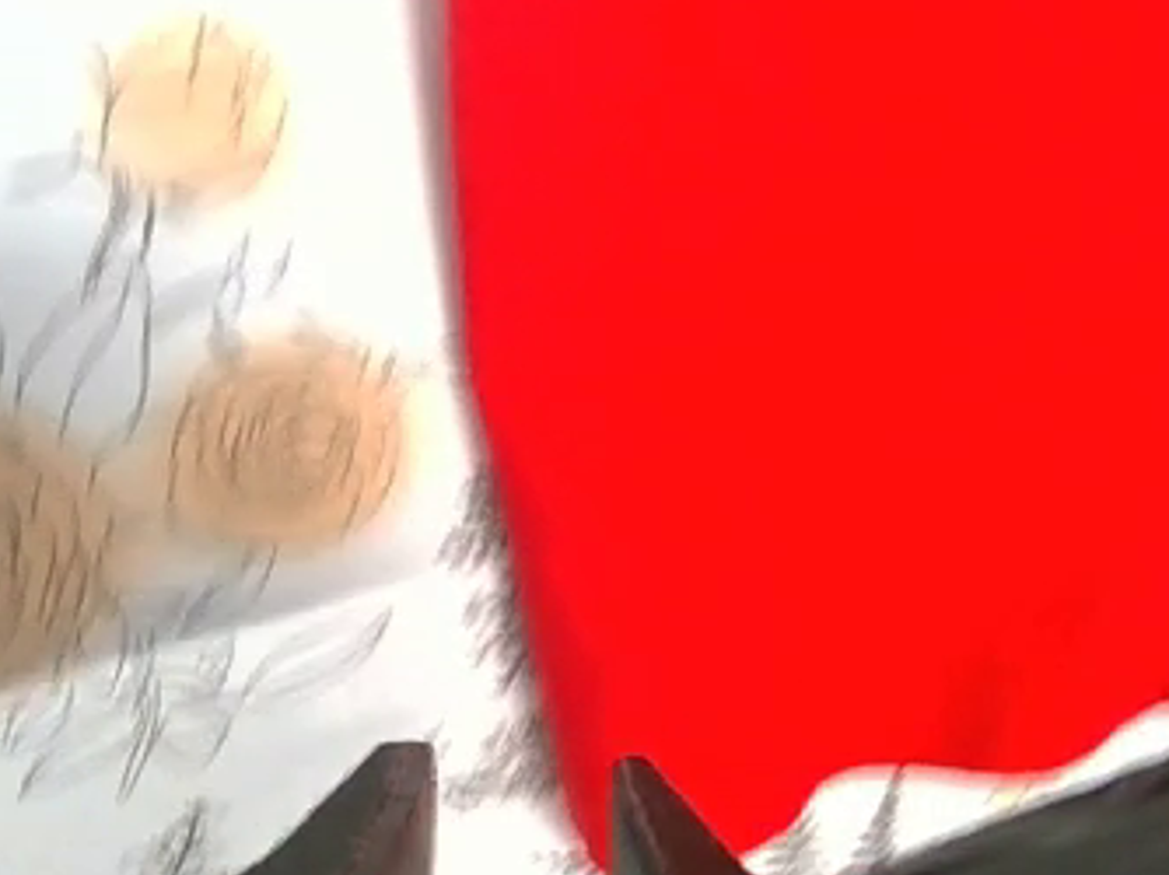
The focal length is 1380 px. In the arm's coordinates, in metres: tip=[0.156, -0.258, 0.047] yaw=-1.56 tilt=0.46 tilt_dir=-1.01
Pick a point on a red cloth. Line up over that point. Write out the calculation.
Red cloth: at (1065, 211)
Spot straight below the gripper: (405, 598)
Gap right in the image ≈ 0.086 m
Gap up in the image ≈ 0.042 m
Image right, in the arm's axes = (cos(yaw), sin(yaw)) = (cos(-1.56), sin(-1.56)) = (0.011, -1.000)
Image up, in the arm's axes = (-sin(yaw), cos(yaw)) = (1.000, 0.011)
Move = gap right × image right + gap up × image up = 0.086 × (0.011, -1.000) + 0.042 × (1.000, 0.011) = (0.043, -0.086) m
New position = tip + move = (0.156, -0.258) + (0.043, -0.086) = (0.199, -0.344) m
Length of the move = √(0.043² + (-0.086)²) = 0.096 m
Lined up before moving (within 0.02 m)? 0.096 ≥ 0.02, so no
